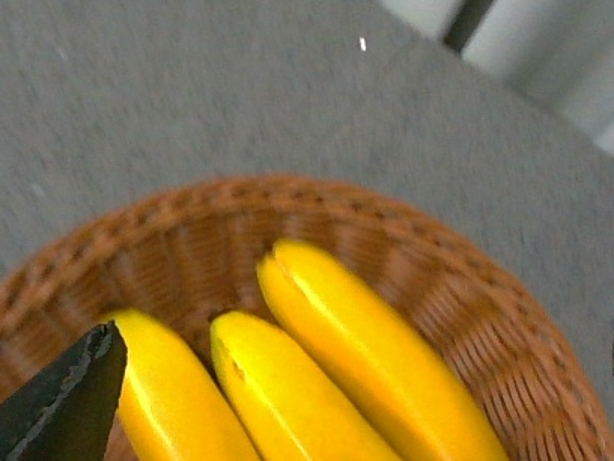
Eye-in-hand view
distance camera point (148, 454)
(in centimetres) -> 21.9
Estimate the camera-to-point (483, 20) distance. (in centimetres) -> 43.0
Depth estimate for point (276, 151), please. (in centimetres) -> 35.3
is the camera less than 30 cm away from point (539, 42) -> nope
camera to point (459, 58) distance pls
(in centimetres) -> 45.2
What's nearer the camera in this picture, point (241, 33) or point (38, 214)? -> point (38, 214)
